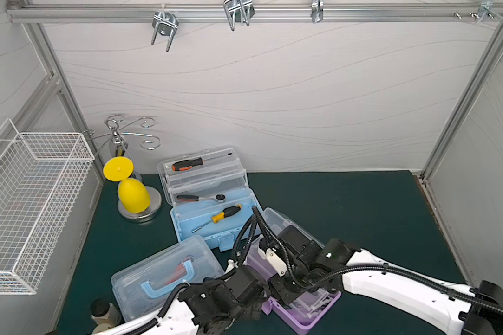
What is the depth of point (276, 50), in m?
0.911
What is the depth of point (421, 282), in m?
0.496
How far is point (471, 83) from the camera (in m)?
0.992
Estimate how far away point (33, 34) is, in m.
0.846
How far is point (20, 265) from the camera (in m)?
0.555
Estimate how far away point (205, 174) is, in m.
1.062
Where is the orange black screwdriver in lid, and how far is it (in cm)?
(180, 166), 104.1 cm
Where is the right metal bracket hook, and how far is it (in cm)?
(486, 7), 78.6 cm
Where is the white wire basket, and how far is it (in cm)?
(1, 226), 69.8 cm
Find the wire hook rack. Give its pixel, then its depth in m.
(119, 134), 0.918 m
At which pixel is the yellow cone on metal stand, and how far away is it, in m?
(136, 201), 0.964 m
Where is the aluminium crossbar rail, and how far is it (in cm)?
(273, 11), 80.5 cm
